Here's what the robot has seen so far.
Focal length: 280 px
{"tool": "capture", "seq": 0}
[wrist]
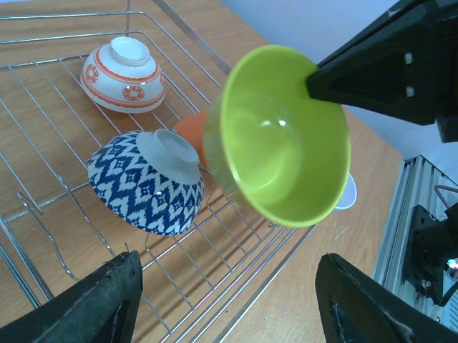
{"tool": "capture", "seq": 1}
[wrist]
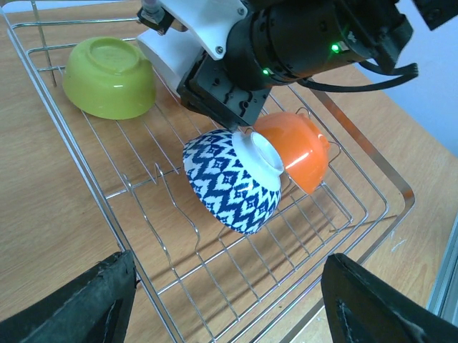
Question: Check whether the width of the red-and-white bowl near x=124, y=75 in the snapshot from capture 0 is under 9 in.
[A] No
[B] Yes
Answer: B

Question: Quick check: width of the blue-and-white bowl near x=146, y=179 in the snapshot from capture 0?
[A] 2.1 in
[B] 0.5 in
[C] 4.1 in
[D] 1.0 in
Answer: C

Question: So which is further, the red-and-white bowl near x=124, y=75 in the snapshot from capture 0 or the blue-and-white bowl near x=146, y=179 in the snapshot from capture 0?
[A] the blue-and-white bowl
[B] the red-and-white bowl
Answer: B

